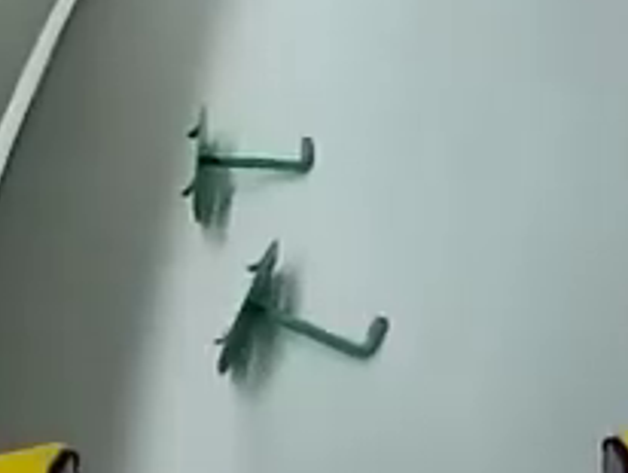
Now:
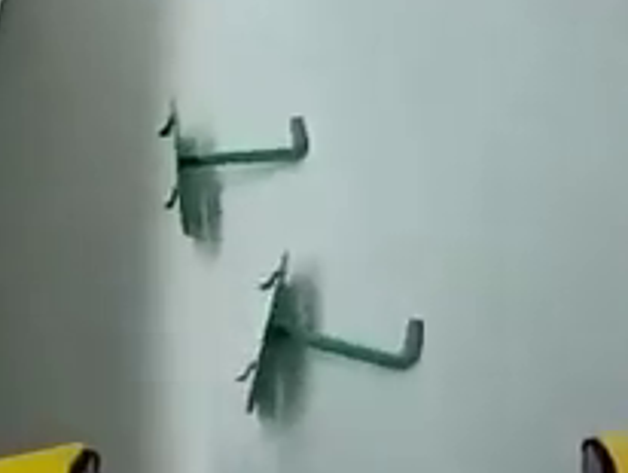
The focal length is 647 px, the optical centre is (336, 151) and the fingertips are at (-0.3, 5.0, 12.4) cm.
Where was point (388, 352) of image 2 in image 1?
[351, 341]
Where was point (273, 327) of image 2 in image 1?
[251, 303]
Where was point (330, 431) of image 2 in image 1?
[296, 406]
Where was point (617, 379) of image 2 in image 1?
[577, 395]
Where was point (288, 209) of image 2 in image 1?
[289, 212]
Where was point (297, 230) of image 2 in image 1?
[293, 230]
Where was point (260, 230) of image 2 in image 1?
[261, 228]
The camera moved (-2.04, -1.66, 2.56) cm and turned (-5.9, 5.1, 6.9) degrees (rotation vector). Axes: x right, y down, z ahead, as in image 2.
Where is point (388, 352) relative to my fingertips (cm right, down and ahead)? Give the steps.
In image 1: (351, 341)
Lens distortion: small
With the camera's turn undone = (351, 341) rotated by (5.9, -5.1, -6.9) degrees = (312, 271)
Shift in y = 271 − 352 = -81 px
Pixels from centre = 271 − 151 = 120 px
Depth = (focal length × move down − pixels from centre × move ahead) / shift = (647 × (-1.66) − 120 × 2.56) / (-81) = (-1074.02 − 307.2) / (-81) = -1381.22 / (-81) = 17.1 cm
Right of the camera ≈ 1.4 cm
Down from the camera ≈ 5.5 cm
From the fingertips = (right, down, depth) − fingertips = (1.4, 5.5, 17.1) − (-0.3, 5.0, 12.4) = (1.7, 0.5, 4.7) cm
Would the fingertips close on that exact spot? no
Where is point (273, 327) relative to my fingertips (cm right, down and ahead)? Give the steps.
In image 1: (251, 303)
Lens distortion: small
With the camera's turn undone = (251, 303) rotated by (5.9, -5.1, -6.9) degrees = (209, 248)
Shift in y = 248 − 327 = -79 px
Pixels from centre = 248 − 151 = 97 px
Depth = (focal length × move down − pixels from centre × move ahead) / shift = (647 × (-1.66) − 97 × 2.56) / (-79) = (-1074.02 − 248.32) / (-79) = -1322.34 / (-79) = 16.7 cm
Right of the camera ≈ -1.7 cm
Down from the camera ≈ 4.7 cm
From the fingertips = (right, down, depth) − fingertips = (-1.7, 4.7, 16.7) − (-0.3, 5.0, 12.4) = (-1.4, -0.3, 4.3) cm
Would the fingertips close on that exact spot? no
